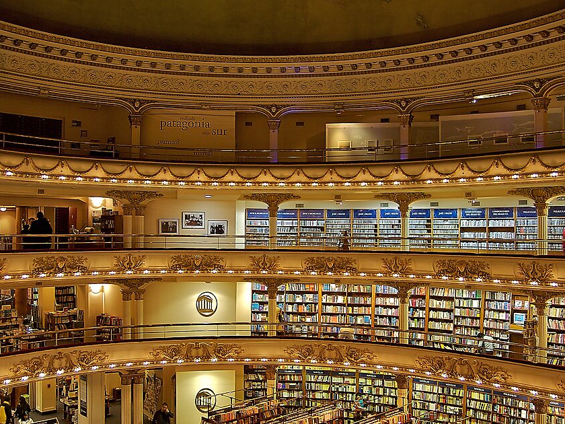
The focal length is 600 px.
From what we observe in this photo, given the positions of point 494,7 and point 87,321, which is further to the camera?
point 87,321

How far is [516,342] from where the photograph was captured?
50.4ft

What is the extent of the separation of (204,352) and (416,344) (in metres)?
5.80

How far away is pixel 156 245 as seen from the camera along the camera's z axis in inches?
737

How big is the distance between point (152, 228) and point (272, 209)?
3967 mm

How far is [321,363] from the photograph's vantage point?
54.5 feet

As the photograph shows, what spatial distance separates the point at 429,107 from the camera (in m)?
19.2

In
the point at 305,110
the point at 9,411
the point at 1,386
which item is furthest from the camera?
the point at 305,110

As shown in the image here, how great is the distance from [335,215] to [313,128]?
3015 millimetres

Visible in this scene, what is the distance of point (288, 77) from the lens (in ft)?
62.5

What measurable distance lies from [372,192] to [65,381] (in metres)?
11.7

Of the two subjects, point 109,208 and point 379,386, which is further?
point 109,208

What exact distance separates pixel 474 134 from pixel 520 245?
11.6 feet

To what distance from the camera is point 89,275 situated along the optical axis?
1641 centimetres

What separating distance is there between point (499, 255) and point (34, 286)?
11.7 metres

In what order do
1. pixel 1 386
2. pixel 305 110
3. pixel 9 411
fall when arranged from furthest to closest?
pixel 305 110, pixel 9 411, pixel 1 386

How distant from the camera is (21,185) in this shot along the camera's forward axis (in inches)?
674

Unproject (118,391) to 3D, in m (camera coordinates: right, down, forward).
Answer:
(-5.44, 5.96, 20.18)

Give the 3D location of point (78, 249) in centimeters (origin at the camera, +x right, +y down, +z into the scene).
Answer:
(-549, 100, 1636)

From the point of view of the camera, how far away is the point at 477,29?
16.7 metres

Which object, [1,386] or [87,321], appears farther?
[87,321]

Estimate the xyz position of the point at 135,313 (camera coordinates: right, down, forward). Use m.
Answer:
(-4.28, 2.97, 17.67)

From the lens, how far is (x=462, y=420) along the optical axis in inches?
594
